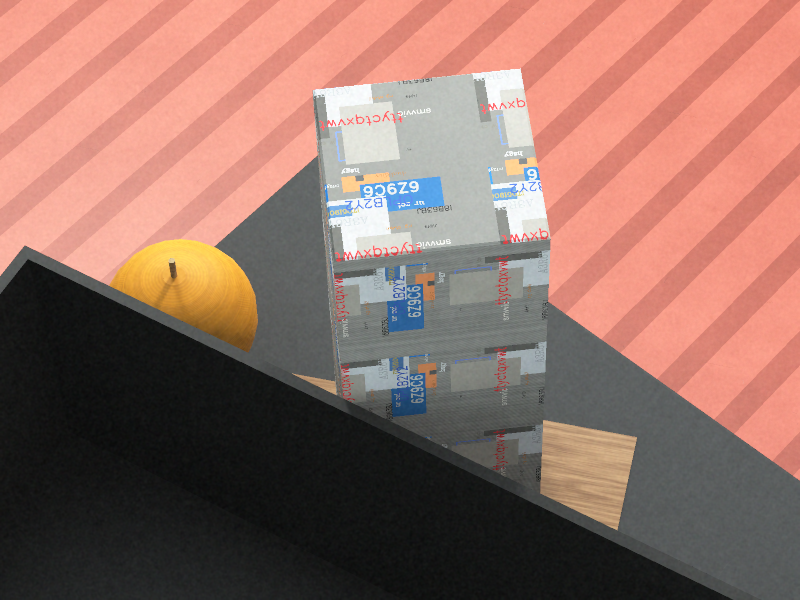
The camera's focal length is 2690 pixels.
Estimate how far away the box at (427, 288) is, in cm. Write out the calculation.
True size: about 7.3 cm
Endpoints: (329, 296), (548, 279)
Size in the image = sqrt((548 - 329)^2 + (296 - 279)^2) = 220 px
Depth = focal length * true size / size in the image = 2690 * 7.3 / 220 = 89.3 cm
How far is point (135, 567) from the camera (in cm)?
101.3
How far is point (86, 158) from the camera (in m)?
2.085
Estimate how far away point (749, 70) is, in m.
2.119
